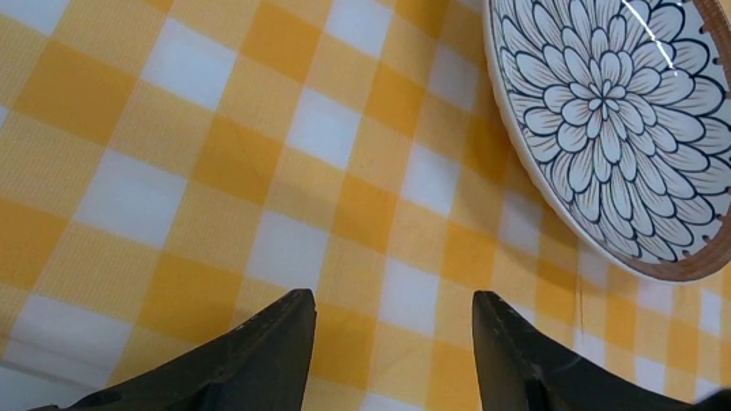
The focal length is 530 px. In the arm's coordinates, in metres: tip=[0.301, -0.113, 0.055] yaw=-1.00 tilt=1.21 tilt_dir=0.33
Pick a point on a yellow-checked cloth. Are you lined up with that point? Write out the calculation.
Yellow-checked cloth: pixel (237, 104)
Spot straight below the gripper: (338, 317)
Error right in the image ≈ -0.040 m
Error up in the image ≈ 0.072 m
Image right, in the arm's axes = (cos(yaw), sin(yaw)) = (cos(-1.00), sin(-1.00)) = (0.540, -0.841)
Image up, in the arm's axes = (-sin(yaw), cos(yaw)) = (0.841, 0.540)
Move = error right × image right + error up × image up = -0.040 × (0.540, -0.841) + 0.072 × (0.841, 0.540) = (0.039, 0.073) m
Target = tip + move = (0.301, -0.113) + (0.039, 0.073) = (0.340, -0.040) m
Length of the move = √(0.039² + 0.073²) = 0.083 m
Lined up (within 0.02 m)? 0.083 ≥ 0.02, so no
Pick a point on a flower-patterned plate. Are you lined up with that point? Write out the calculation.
Flower-patterned plate: pixel (625, 94)
Spot straight below the gripper: (338, 317)
Error right in the image ≈ 0.165 m
Error up in the image ≈ 0.131 m
Image right, in the arm's axes = (cos(yaw), sin(yaw)) = (cos(-1.00), sin(-1.00)) = (0.540, -0.841)
Image up, in the arm's axes = (-sin(yaw), cos(yaw)) = (0.841, 0.540)
Move = error right × image right + error up × image up = 0.165 × (0.540, -0.841) + 0.131 × (0.841, 0.540) = (0.199, -0.068) m
Target = tip + move = (0.301, -0.113) + (0.199, -0.068) = (0.500, -0.181) m
Length of the move = √(0.199² + (-0.068)²) = 0.210 m
Lined up (within 0.02 m)? 0.210 ≥ 0.02, so no
